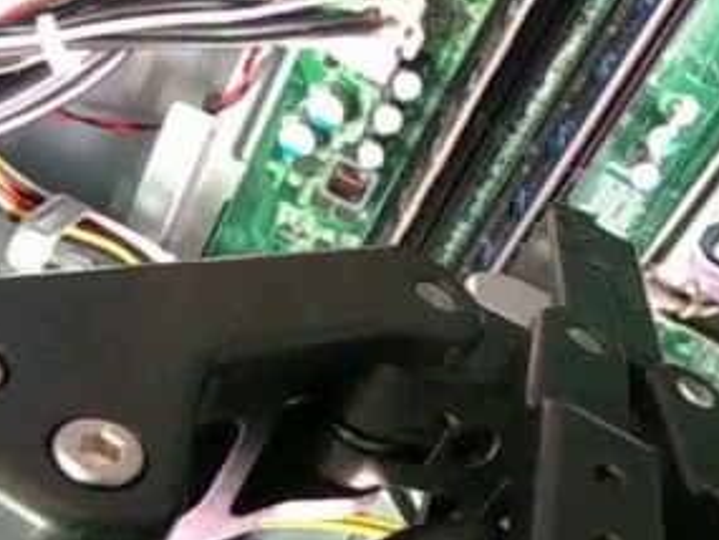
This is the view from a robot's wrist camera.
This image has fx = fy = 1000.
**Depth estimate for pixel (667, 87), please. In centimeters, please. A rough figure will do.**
The depth is 21 cm.

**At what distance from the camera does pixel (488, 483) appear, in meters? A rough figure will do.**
Approximately 0.11 m.

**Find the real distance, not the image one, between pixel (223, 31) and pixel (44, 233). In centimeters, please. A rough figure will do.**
Just about 7 cm.

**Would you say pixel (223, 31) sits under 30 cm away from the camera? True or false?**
true

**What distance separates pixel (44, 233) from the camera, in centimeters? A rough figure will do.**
The camera is 22 cm from pixel (44, 233).

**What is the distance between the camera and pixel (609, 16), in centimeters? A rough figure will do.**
Maybe 20 cm.

